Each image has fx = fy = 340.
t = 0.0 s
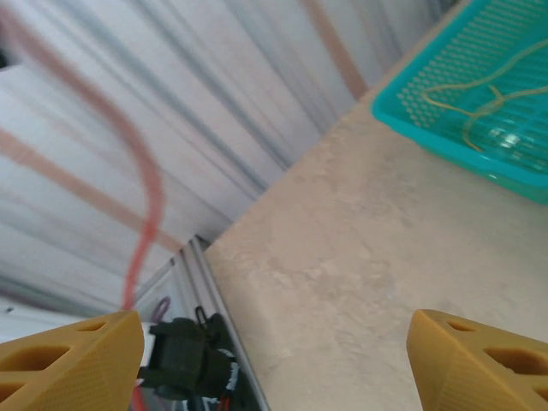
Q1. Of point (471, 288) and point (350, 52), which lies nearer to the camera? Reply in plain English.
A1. Looking at point (471, 288) and point (350, 52), the camera sits closer to point (471, 288).

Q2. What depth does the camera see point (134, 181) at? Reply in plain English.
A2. The camera's distance to point (134, 181) comes out to 63 centimeters.

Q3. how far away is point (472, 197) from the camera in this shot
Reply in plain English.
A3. The camera is separated from point (472, 197) by 43 centimeters.

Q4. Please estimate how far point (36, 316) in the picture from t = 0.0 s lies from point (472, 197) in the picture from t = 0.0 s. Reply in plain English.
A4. The real-world distance between point (36, 316) in the picture from t = 0.0 s and point (472, 197) in the picture from t = 0.0 s is approximately 53 centimeters.

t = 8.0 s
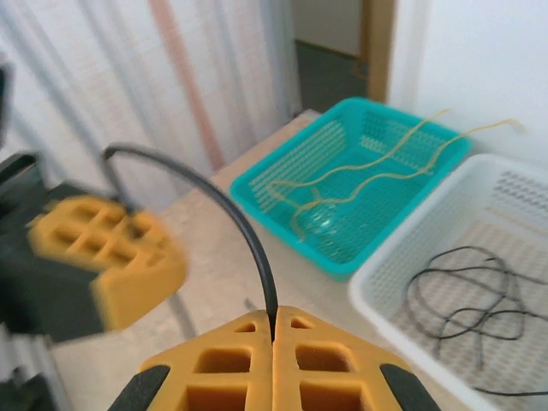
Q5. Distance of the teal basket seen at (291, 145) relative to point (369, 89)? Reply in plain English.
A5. Point (369, 89) and the teal basket seen at (291, 145) are 28 centimeters apart.

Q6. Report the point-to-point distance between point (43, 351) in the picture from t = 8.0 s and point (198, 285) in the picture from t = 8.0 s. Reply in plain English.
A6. Going straight from point (43, 351) in the picture from t = 8.0 s to point (198, 285) in the picture from t = 8.0 s covers 26 centimeters.

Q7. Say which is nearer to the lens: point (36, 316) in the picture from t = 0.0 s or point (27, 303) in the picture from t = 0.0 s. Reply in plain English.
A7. In the depth comparison of point (36, 316) in the picture from t = 0.0 s and point (27, 303) in the picture from t = 0.0 s, the closer one is point (36, 316) in the picture from t = 0.0 s.

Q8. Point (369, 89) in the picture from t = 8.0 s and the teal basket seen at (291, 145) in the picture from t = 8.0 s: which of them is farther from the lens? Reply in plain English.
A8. Given point (369, 89) in the picture from t = 8.0 s and the teal basket seen at (291, 145) in the picture from t = 8.0 s, the farther one from the lens is point (369, 89) in the picture from t = 8.0 s.

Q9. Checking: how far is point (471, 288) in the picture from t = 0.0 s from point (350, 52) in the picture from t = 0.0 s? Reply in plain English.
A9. The straight-line distance between point (471, 288) in the picture from t = 0.0 s and point (350, 52) in the picture from t = 0.0 s is 51 centimeters.

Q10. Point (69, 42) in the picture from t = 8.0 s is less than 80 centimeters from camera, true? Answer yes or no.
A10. yes

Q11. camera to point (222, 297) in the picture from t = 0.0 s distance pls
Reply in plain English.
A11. Seen from the camera, point (222, 297) in the picture from t = 0.0 s lies at a depth of 59 centimeters.

